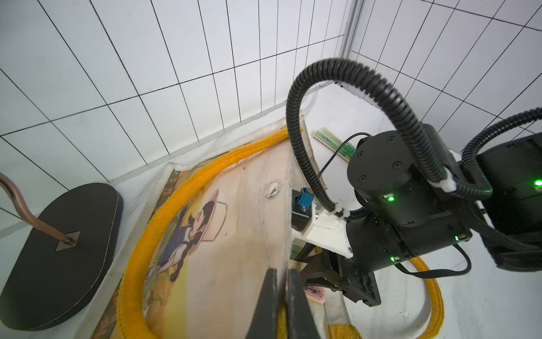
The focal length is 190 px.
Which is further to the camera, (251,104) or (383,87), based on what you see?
(251,104)

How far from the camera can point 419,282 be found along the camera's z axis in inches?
12.58

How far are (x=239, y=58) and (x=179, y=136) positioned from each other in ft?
0.749

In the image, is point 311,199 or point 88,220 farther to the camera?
point 88,220

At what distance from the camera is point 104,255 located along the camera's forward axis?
0.288 m

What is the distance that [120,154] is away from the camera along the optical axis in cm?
39.1

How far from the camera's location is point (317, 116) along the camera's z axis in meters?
0.576

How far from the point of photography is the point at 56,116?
299 mm

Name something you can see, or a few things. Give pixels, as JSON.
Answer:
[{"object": "tote bag", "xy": [243, 205]}]

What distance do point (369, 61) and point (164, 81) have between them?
0.657 metres

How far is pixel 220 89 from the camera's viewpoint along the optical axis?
18.21 inches

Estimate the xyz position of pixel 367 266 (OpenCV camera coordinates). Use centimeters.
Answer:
(9.4, 9.7, 20.5)

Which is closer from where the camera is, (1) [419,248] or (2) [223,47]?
(1) [419,248]

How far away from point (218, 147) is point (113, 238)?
25.6 centimetres

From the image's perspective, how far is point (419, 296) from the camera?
30.7cm

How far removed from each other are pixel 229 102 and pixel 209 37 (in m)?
0.144

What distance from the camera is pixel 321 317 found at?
266 millimetres

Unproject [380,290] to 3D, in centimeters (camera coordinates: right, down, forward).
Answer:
(16.1, 18.1, 30.6)
